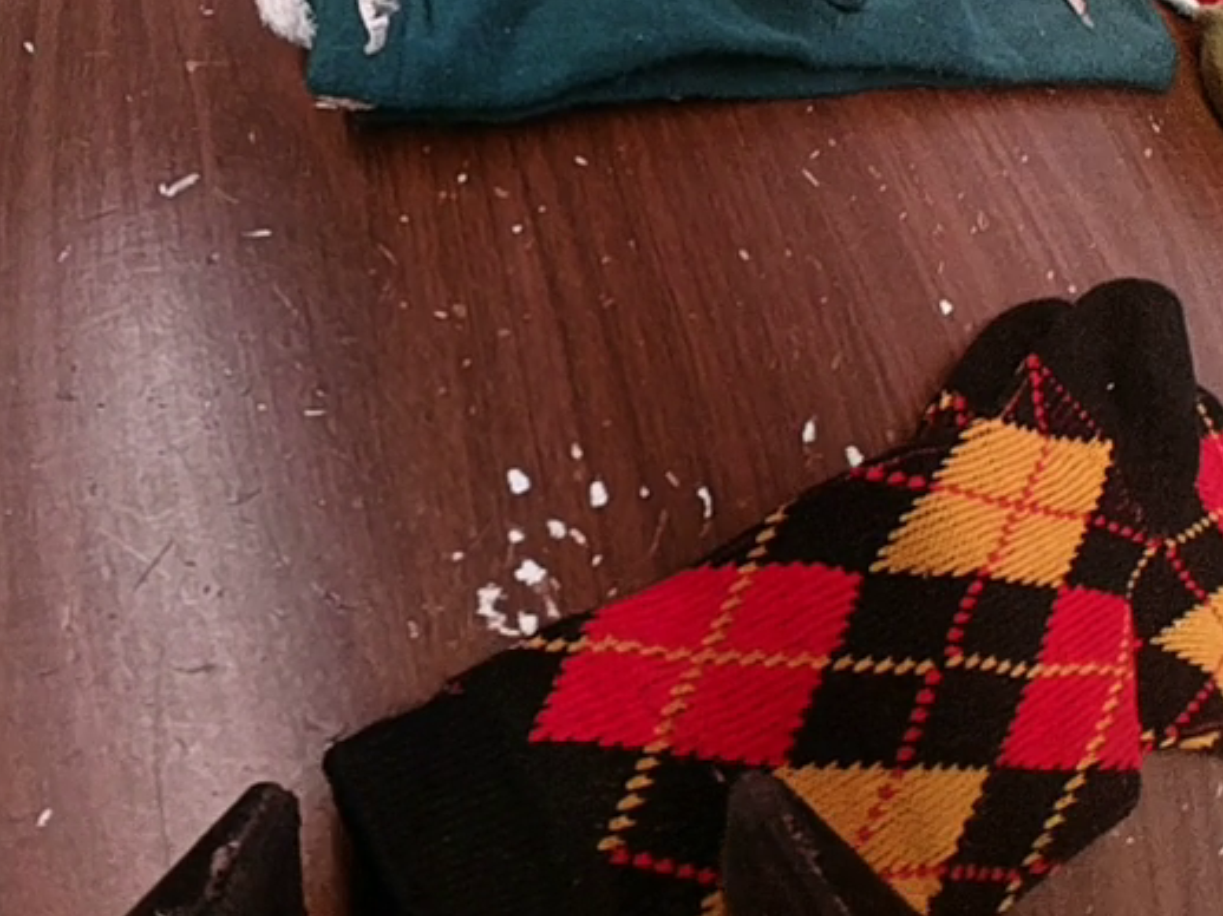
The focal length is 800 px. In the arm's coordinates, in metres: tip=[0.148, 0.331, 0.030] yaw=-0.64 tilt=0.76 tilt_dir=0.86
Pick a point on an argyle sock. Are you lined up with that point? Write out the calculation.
Argyle sock: pixel (912, 643)
Where the gripper would land if lowered straight down: (511, 820)
Error right in the image ≈ 0.062 m
Error up in the image ≈ 0.020 m
Image right, in the arm's axes = (cos(yaw), sin(yaw)) = (cos(-0.64), sin(-0.64)) = (0.802, -0.597)
Image up, in the arm's axes = (-sin(yaw), cos(yaw)) = (0.597, 0.802)
Move = error right × image right + error up × image up = 0.062 × (0.802, -0.597) + 0.020 × (0.597, 0.802) = (0.062, -0.021) m
Target = tip + move = (0.148, 0.331) + (0.062, -0.021) = (0.210, 0.310) m
Distance to move = √(0.062² + (-0.021)²) = 0.065 m
Lined up (within 0.02 m)? 0.065 ≥ 0.02, so no
